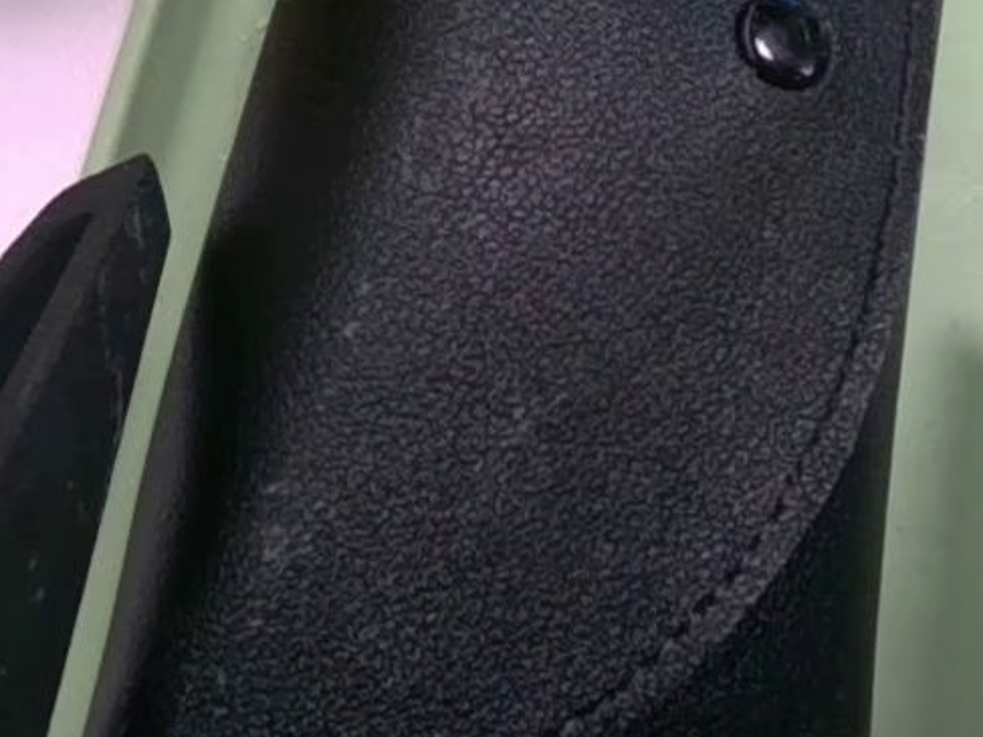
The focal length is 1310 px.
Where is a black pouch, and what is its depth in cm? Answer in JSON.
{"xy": [489, 679], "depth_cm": 10.5}
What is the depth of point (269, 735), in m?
0.10
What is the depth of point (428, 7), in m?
0.12
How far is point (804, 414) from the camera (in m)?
0.11
